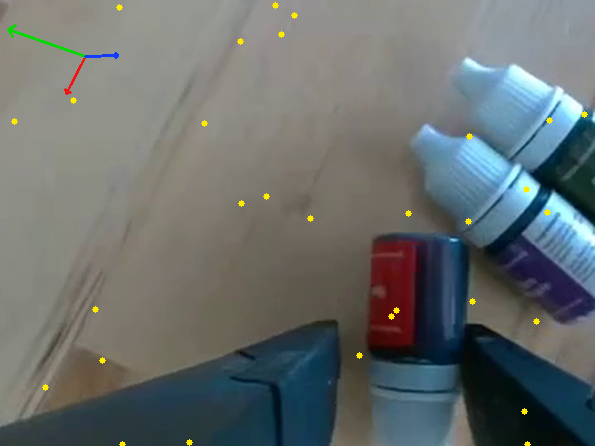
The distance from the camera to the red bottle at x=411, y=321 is 9.4 centimetres.
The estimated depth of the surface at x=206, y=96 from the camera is 11.7 centimetres.
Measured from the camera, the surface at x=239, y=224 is 11.3 centimetres away.
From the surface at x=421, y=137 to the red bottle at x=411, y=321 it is 4.0 centimetres.
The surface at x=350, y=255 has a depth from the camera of 11.3 centimetres.
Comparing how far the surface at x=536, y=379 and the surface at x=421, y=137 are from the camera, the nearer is the surface at x=536, y=379.
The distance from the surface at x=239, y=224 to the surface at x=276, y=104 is 2.7 centimetres.
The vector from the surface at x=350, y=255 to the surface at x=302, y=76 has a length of 4.0 centimetres.
